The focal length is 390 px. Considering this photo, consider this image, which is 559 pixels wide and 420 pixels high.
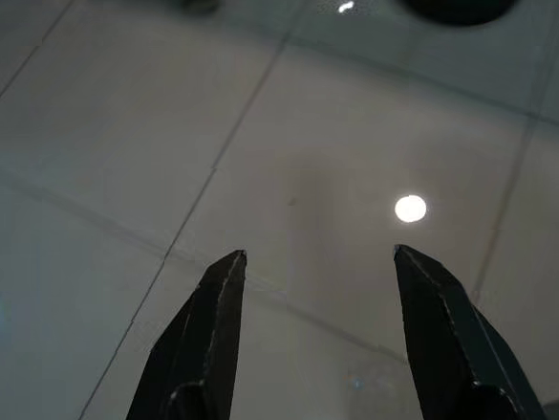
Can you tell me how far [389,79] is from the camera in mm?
900

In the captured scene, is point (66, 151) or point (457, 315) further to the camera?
point (66, 151)

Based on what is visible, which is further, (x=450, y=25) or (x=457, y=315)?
(x=450, y=25)

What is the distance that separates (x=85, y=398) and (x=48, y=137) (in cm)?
60.0

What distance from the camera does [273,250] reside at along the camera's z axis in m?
0.84

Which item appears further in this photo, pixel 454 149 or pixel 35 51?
pixel 35 51

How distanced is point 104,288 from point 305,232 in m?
0.44

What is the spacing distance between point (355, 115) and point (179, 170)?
0.42 m

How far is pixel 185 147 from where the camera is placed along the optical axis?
91.7 centimetres

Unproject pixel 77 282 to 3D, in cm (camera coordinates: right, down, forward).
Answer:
(-43.0, 15.6, 85.0)

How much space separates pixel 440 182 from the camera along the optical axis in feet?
2.76

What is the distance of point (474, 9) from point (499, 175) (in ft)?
1.32

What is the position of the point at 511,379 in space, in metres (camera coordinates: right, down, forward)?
(0.039, 0.029, 0.065)

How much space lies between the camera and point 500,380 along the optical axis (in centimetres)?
6.5

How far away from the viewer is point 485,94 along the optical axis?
0.87 m

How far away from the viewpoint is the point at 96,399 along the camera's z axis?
78.6cm

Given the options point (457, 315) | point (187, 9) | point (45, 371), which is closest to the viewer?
point (457, 315)

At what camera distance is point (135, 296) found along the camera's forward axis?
32.74 inches

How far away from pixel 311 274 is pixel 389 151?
1.041 feet

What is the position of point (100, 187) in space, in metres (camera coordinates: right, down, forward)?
(-0.406, -0.052, 0.906)

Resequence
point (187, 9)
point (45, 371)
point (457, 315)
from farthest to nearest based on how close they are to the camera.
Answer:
point (187, 9), point (45, 371), point (457, 315)

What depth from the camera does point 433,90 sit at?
0.88 m

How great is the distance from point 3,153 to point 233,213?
580 millimetres
